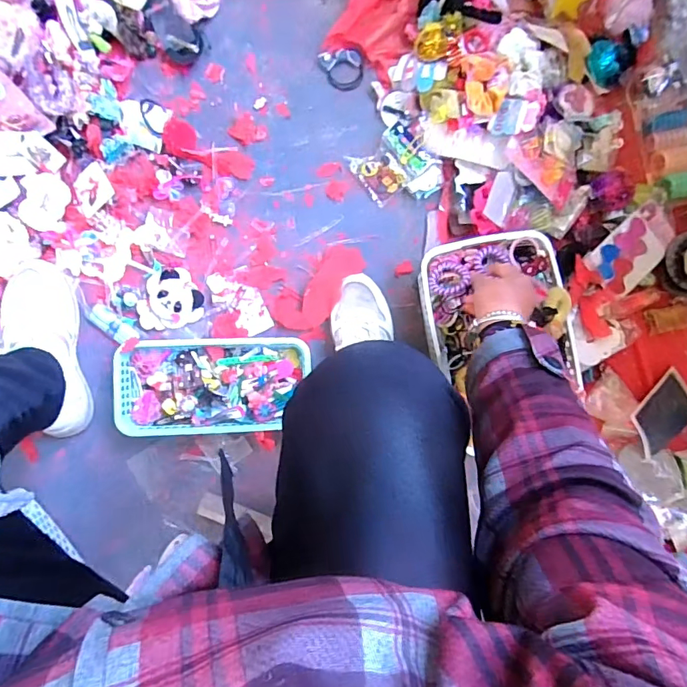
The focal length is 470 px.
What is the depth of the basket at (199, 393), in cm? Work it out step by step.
Edges: (113, 375), (311, 370)
True size ≈ 28.3 cm
Size in pixels = √((311 - 113)² + (375 - 370)²) = 198 px
Depth = focal length · true size / size in pixels = 470 · 28.3 / 198 = 67.2 cm
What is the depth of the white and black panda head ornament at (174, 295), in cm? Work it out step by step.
Edges: (137, 302), (204, 302)
True size ≈ 9.8 cm
Size in pixels = 204 - 137 = 67 px
Depth = focal length · true size / size in pixels = 470 · 9.8 / 67 = 68.7 cm
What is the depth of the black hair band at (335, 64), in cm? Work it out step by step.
Edges: (317, 63), (363, 63)
True size ≈ 7.1 cm
Size in pixels = 363 - 317 = 46 px
Depth = focal length · true size / size in pixels = 470 · 7.1 / 46 = 72.5 cm
